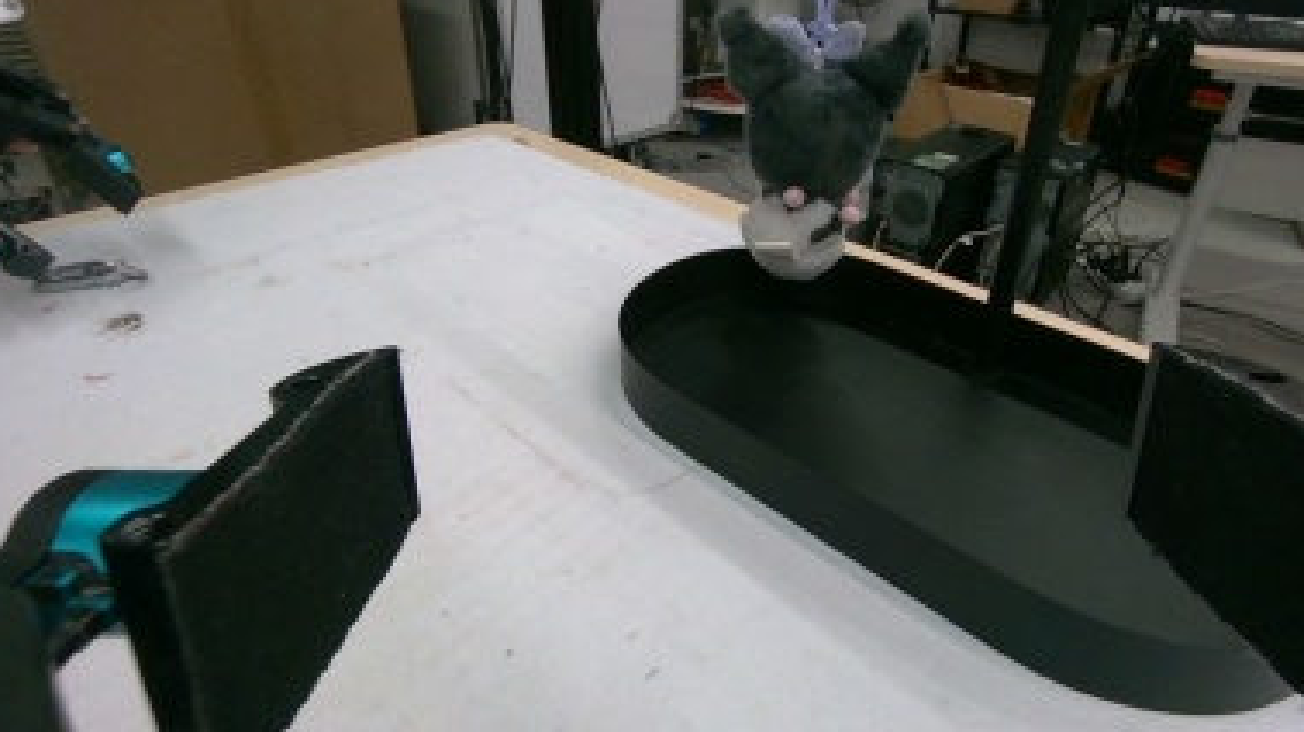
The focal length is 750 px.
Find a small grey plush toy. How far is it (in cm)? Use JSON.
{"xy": [822, 94], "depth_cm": 32.5}
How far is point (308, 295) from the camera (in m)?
0.426
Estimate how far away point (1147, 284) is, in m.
1.737
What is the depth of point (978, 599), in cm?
22.8
